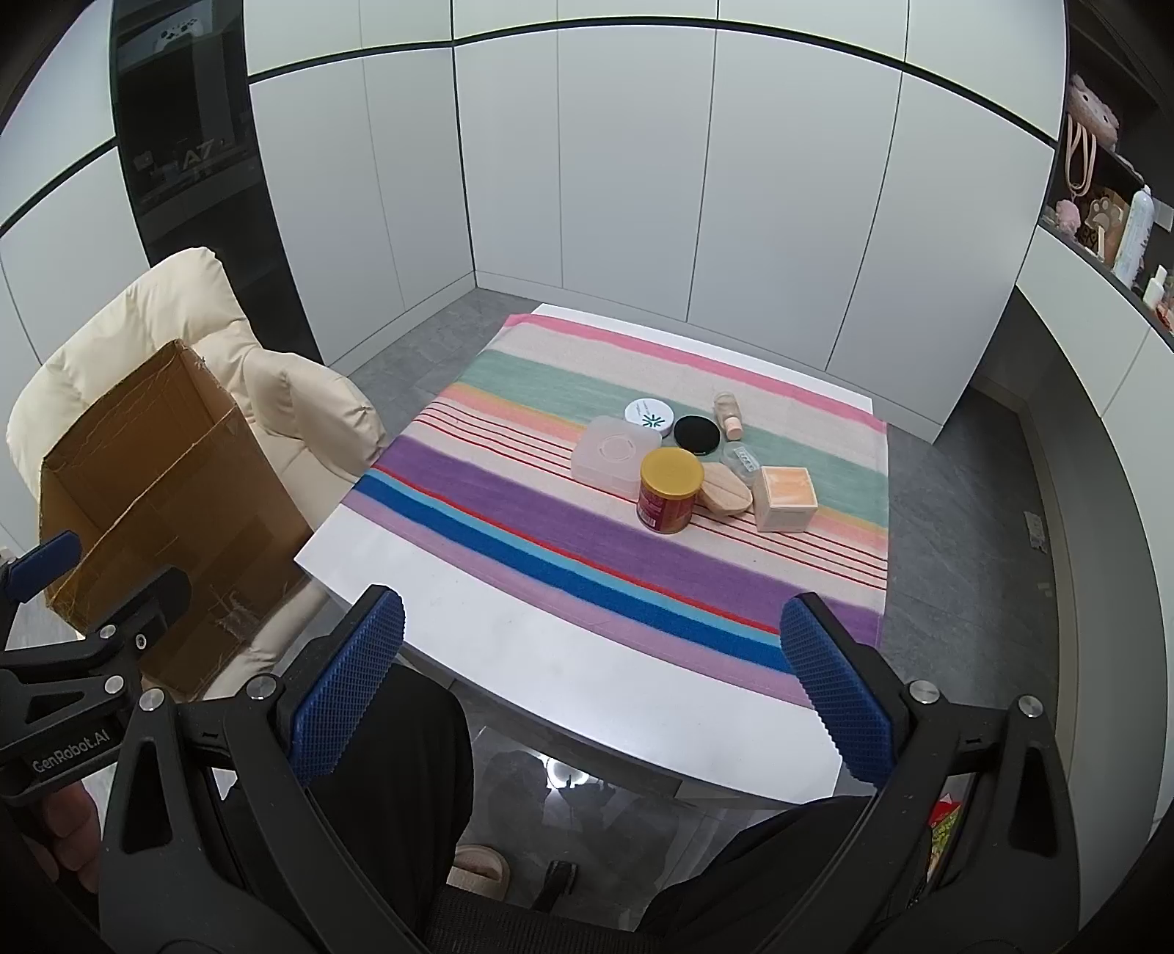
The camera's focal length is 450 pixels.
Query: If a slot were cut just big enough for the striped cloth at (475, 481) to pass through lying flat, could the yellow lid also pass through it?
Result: Yes.
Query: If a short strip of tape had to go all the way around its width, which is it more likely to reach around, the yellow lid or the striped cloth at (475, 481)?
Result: The yellow lid.
